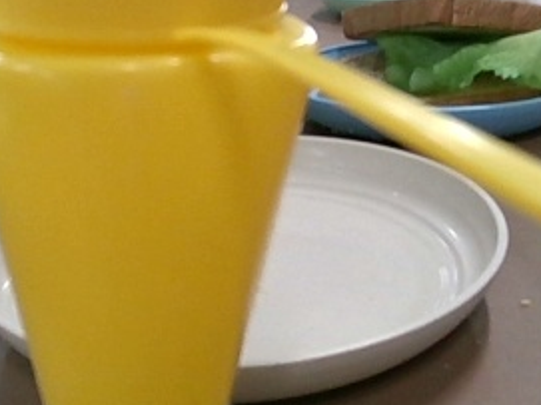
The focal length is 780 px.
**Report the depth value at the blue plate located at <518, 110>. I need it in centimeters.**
41.6

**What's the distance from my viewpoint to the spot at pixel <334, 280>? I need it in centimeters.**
28.7

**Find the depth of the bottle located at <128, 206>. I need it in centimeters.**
9.3

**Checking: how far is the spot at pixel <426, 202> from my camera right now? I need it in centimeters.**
33.2

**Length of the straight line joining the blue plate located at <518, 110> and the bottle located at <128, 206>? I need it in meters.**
0.358

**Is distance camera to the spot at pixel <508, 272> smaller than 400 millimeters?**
yep

